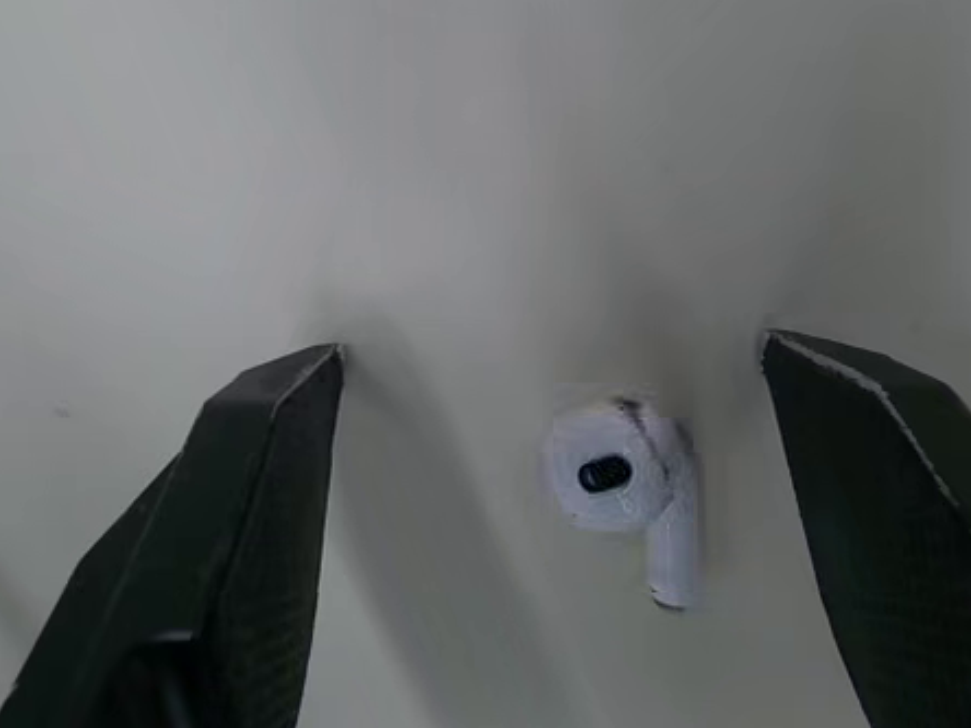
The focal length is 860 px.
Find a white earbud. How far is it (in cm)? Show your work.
Location: (622, 473)
Edge pixels: (607, 529), (688, 446)
Size in pixels = √((688 − 607)² + (529 − 446)²) = 116 px
Actual size ≈ 1.4 cm
Distance from the camera = focal length × actual size ÷ size in pixels = 860 × 1.4 ÷ 116 = 10.4 cm
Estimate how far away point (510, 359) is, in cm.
10.2
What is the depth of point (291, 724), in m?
0.078
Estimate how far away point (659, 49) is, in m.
0.089
